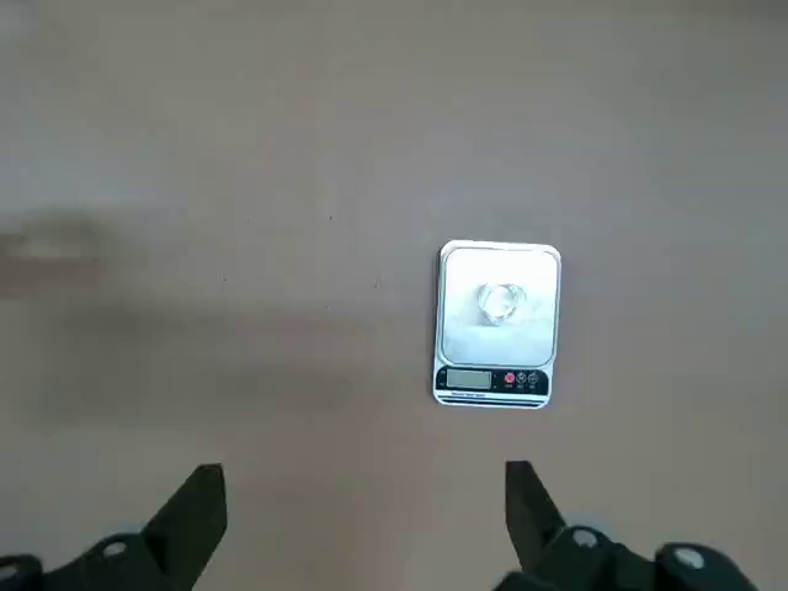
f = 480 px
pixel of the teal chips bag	Not found.
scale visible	Y.
